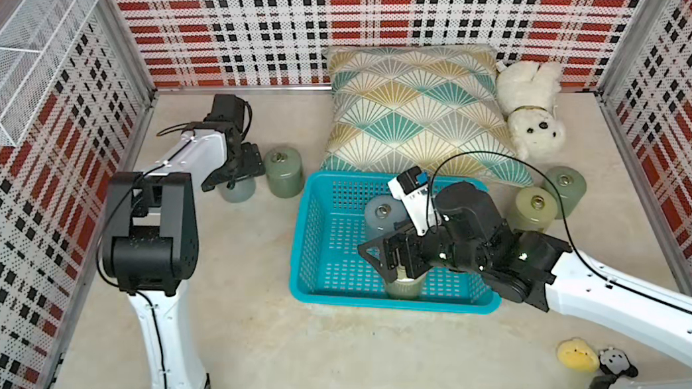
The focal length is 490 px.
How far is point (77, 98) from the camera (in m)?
0.990
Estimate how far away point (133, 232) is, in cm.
57.3
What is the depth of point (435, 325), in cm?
86.8
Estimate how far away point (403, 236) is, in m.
0.675
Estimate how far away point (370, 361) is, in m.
0.827
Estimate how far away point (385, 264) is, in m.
0.678
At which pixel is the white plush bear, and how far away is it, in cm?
(528, 94), 110.3 cm
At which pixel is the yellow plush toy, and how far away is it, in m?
(575, 352), 0.811 m
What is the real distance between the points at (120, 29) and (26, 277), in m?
0.562
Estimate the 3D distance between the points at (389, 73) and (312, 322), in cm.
52.2
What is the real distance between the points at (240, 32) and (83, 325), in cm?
69.2
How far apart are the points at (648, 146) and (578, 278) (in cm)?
74.1
